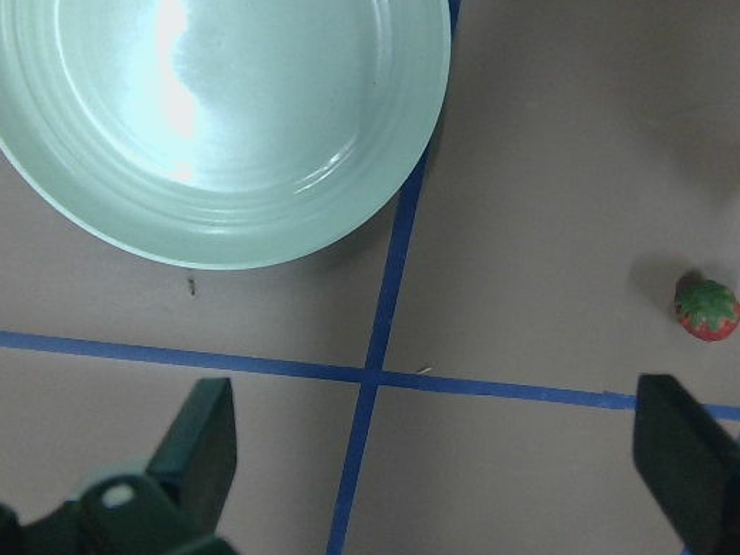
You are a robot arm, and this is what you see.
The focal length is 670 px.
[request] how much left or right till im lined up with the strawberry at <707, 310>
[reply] To line the gripper up with the strawberry at <707, 310>, it needs to move 14.8cm right.
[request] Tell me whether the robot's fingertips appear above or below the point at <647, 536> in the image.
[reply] In the image, the robot's fingertips are above the point at <647, 536>.
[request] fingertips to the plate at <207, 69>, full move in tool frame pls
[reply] In the end effector's own frame, reaching the plate at <207, 69> takes a move of 9.1cm left, 8.0cm up and 14.5cm forward.
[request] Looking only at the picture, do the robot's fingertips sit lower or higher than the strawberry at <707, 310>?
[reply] In the picture, the robot's fingertips appear lower than the strawberry at <707, 310>.
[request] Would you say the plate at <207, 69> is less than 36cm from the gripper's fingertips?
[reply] Yes.
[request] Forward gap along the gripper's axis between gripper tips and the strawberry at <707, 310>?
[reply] The strawberry at <707, 310> lies ahead of the gripper tips, along the gripper axis, by 17.7cm.
